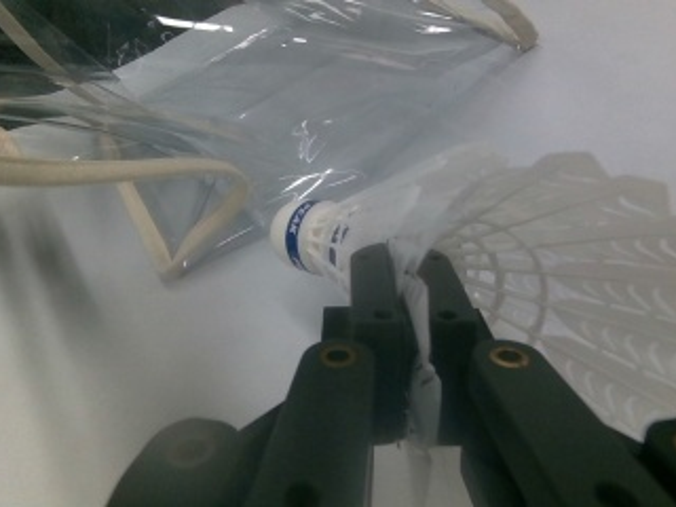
**How far is the point at x=339, y=178 located from the shuttlecock at pixel x=560, y=254? (Unit: cm)**
13.3

**How far back from the lens is the bag at pixel x=309, y=96? (Unit: cm)**
30.2

**Checking: how far is the point at x=421, y=277 from my camera right now? (Unit: cm)**
9.3

**Relative to the camera, is the shuttlecock at pixel x=560, y=254 farther off than the point at x=400, y=26? True or false?**
False.

**Give the depth of the point at x=491, y=396 relative to the camera. (Unit: cm)**
6.2

**how far is the point at x=421, y=277 from the bag at pixel x=309, y=96 in real life
(Unit: cm)**
23.8

